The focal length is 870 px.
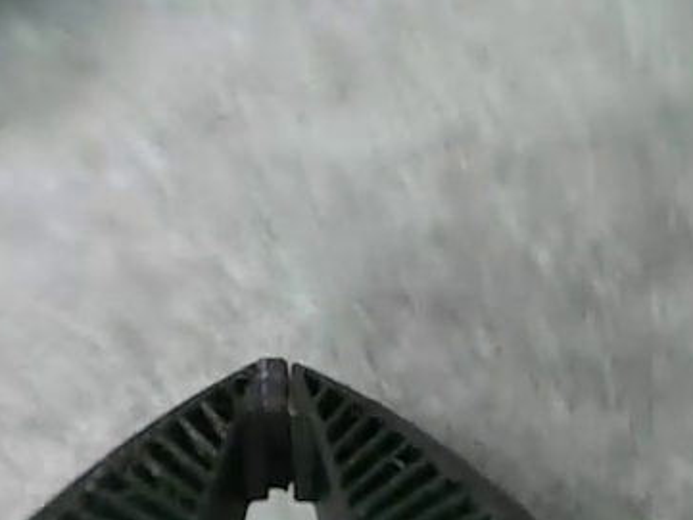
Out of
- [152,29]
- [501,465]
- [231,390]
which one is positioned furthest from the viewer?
[152,29]

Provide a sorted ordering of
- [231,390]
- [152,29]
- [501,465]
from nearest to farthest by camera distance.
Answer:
[231,390]
[501,465]
[152,29]

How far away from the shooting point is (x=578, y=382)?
140mm

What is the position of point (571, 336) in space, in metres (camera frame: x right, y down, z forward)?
(0.036, 0.012, 0.141)

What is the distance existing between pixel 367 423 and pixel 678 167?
0.069 metres

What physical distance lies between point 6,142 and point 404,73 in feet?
0.246

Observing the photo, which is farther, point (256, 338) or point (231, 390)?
point (256, 338)

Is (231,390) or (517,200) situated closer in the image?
(231,390)

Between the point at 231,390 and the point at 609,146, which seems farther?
the point at 609,146

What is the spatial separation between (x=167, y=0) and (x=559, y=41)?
72mm

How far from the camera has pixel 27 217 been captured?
0.519 feet

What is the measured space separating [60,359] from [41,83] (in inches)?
2.05

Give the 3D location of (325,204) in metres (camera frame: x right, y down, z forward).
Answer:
(-0.004, -0.010, 0.150)

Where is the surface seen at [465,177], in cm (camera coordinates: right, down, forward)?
(2.0, -1.4, 14.8)

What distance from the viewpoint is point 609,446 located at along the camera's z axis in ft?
0.452

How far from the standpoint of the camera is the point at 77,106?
0.160 m

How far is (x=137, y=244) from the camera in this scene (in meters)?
0.154

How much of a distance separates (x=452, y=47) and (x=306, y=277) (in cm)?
4.8

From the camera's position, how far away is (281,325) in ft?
0.486

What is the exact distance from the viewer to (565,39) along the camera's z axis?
149mm

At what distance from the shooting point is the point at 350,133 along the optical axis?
152 millimetres

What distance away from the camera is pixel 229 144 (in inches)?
6.09

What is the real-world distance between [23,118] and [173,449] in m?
0.084
